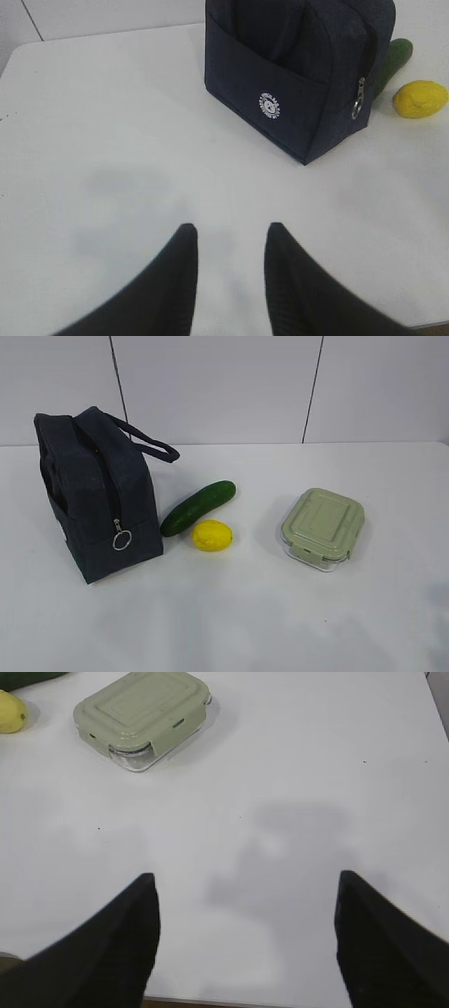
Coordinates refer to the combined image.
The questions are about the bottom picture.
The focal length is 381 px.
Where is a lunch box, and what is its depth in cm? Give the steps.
Pixel: (143, 715)
Edges: (93, 749), (203, 682)
Span in pixels = sqrt((203 - 93)^2 + (749 - 682)^2) = 129 px
Real span: about 14.6 cm
Depth = focal length * real span / span in pixels = 381 * 14.6 / 129 = 43.1 cm
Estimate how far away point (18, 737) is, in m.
0.463
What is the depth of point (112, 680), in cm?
53.7
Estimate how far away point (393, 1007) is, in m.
0.078
